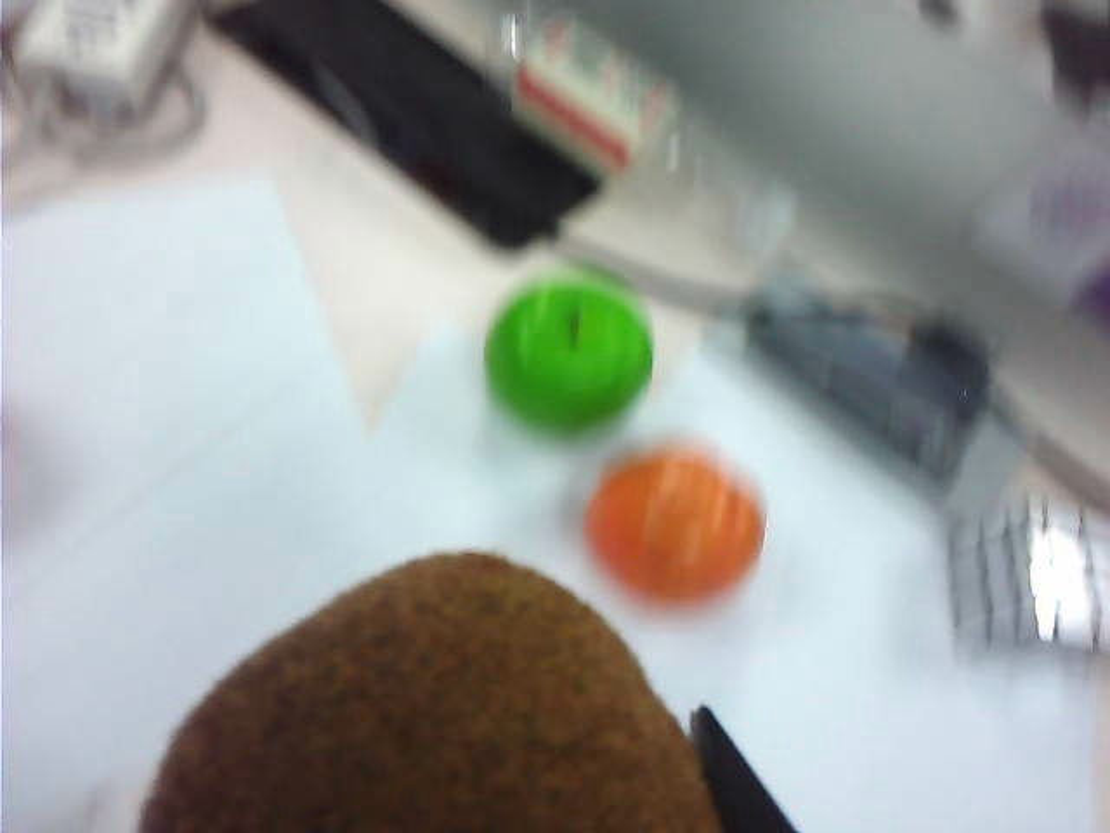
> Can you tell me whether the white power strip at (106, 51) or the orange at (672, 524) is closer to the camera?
Pretty sure it's the orange.
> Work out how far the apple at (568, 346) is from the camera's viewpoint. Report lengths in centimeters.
Looks like 35.1 centimeters.
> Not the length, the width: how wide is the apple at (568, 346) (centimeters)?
7.9 centimeters wide.
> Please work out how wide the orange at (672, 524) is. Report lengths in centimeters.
That'd be about 6.9 centimeters.
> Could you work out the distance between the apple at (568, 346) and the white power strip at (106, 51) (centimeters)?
Straight line: 30.4 centimeters.
